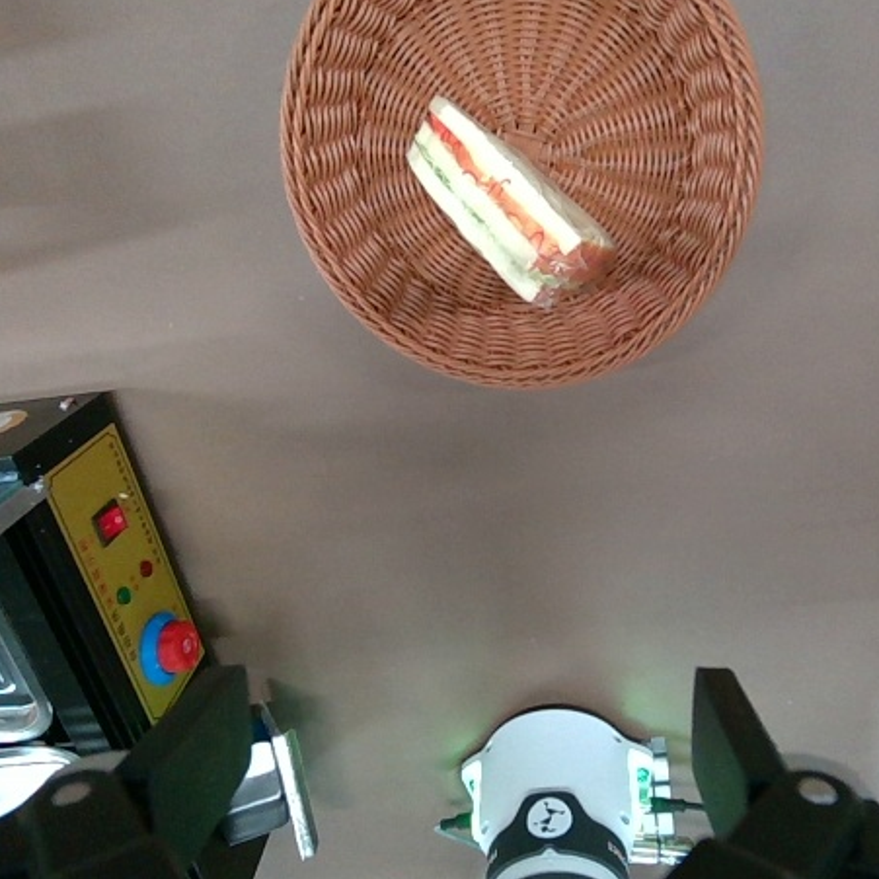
<question>The sandwich is how far from the camera?
A) 21.4 cm
B) 43.0 cm
C) 173.6 cm
D) 86.4 cm</question>
<answer>B) 43.0 cm</answer>
<question>What's the vertical misalignment between the gripper heading and the sandwich, seen in the wrist cam?
A) 14.2 cm up
B) 14.2 cm down</question>
<answer>A) 14.2 cm up</answer>
